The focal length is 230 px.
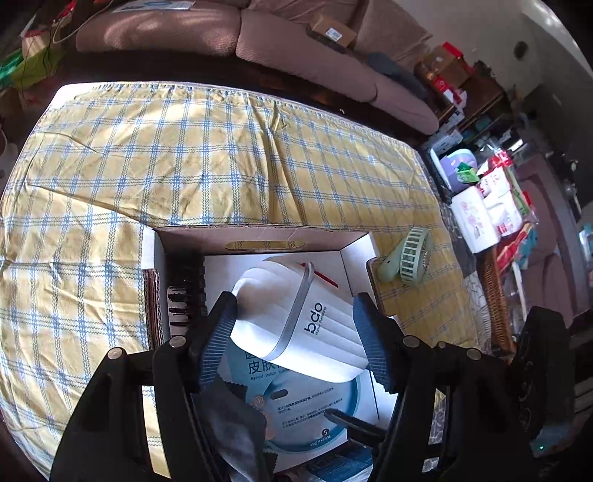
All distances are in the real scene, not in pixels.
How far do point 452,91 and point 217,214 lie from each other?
7.406ft

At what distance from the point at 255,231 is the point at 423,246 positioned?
214 mm

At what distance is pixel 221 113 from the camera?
262 mm

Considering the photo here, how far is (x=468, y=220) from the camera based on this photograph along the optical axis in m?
0.472

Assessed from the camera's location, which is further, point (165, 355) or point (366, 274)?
point (366, 274)

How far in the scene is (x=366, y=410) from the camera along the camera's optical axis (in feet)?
0.527

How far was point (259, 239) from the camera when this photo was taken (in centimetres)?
16.3

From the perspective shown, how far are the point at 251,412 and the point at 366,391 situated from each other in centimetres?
11.4

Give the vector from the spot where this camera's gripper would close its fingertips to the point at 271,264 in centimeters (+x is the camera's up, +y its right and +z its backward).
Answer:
(2.0, -1.4, -0.3)

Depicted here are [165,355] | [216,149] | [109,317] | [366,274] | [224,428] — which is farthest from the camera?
[216,149]

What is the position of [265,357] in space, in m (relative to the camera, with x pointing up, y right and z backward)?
(-0.069, -0.017, -0.119)

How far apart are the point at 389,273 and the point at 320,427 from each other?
192 millimetres

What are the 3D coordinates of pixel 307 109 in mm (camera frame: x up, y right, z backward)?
(232, 22, -362)

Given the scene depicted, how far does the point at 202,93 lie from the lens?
0.263m

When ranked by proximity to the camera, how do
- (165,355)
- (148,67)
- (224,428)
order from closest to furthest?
(165,355) < (224,428) < (148,67)

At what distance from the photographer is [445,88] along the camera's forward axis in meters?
1.306

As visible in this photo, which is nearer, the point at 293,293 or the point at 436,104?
the point at 293,293

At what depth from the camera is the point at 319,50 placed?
2.118 ft

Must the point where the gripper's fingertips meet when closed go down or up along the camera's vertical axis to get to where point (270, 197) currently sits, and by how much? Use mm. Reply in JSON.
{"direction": "up", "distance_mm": 78}

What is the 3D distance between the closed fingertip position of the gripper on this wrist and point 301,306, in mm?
6

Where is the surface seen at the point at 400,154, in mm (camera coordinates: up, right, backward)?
(197, 245, -467)

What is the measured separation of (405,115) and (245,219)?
1.160 metres

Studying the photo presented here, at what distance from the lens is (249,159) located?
23.7cm

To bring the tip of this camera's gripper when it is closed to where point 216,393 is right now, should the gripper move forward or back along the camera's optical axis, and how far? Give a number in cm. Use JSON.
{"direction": "back", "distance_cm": 2.4}

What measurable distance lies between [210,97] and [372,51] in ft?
4.265

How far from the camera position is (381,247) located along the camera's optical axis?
298 millimetres

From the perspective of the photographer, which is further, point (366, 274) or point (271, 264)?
point (366, 274)
